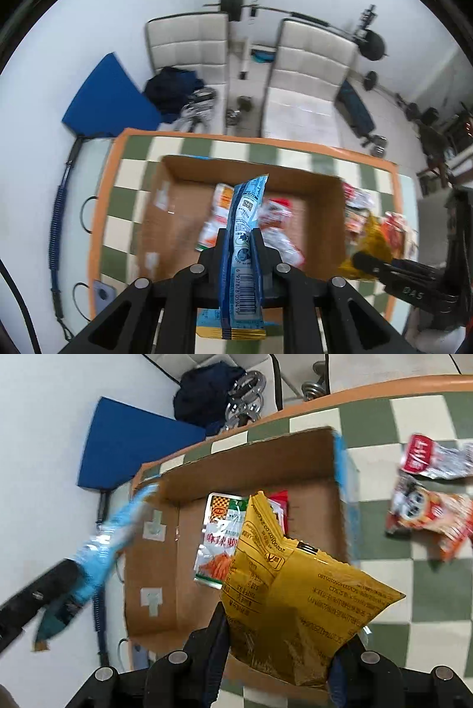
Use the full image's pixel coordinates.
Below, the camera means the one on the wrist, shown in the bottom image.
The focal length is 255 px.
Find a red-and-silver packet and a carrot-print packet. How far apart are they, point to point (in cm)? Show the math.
Red-and-silver packet: at (439, 457), depth ≈ 23.8 cm
Carrot-print packet: at (219, 544), depth ≈ 37.3 cm
Difference across the image ≈ 29.2 cm
Depth difference = 37.3 - 23.8 = 13.5 cm
Straight-line distance = sqrt(difference across the image^2 + depth difference^2) = sqrt(29.2^2 + 13.5^2) = 32.2 cm
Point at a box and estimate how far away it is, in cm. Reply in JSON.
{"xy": [315, 461], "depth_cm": 27.7}
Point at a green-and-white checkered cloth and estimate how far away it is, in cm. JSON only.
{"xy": [419, 585], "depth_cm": 25.4}
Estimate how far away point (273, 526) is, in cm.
8.8
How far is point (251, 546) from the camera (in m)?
0.088
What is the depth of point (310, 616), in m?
0.080
